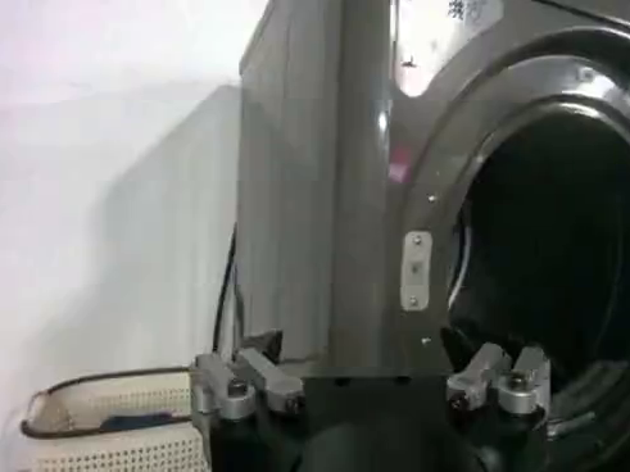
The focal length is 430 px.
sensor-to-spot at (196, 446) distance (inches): 28.5
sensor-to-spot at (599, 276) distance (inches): 25.4
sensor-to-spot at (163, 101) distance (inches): 41.2
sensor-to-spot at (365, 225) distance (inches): 16.3
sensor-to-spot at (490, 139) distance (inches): 18.2
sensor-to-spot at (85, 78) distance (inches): 38.9
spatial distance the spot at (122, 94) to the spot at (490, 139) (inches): 34.4
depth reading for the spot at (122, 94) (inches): 39.9
